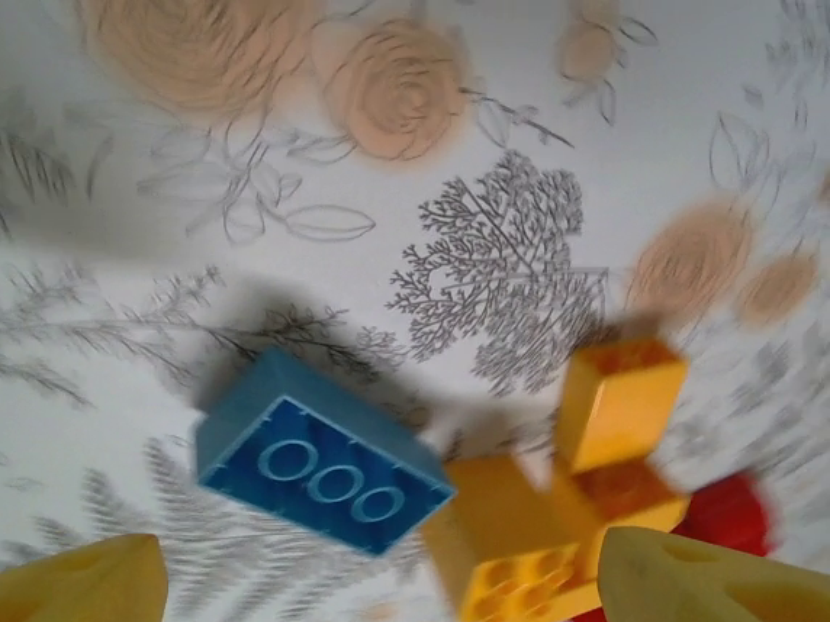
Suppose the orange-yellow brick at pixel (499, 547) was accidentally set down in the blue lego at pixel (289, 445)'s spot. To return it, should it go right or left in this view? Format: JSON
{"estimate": "right"}
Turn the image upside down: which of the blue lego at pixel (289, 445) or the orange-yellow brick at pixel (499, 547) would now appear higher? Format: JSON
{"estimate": "the orange-yellow brick"}
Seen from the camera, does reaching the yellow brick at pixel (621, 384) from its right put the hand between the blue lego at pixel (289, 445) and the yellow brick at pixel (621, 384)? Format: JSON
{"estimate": "no"}
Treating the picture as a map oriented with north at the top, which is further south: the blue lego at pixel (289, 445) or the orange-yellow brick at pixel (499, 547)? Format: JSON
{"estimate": "the orange-yellow brick"}
